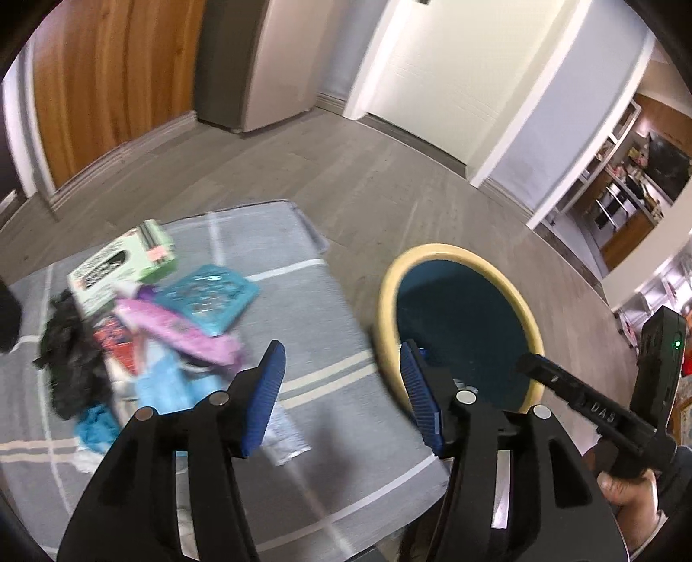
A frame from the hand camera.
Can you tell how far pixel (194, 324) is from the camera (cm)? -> 17.7
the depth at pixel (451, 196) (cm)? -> 103.2
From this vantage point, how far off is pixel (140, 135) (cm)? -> 58.0
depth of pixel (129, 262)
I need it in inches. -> 8.3
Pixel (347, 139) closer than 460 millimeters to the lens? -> Nope
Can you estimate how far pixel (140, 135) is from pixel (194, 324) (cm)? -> 85.5
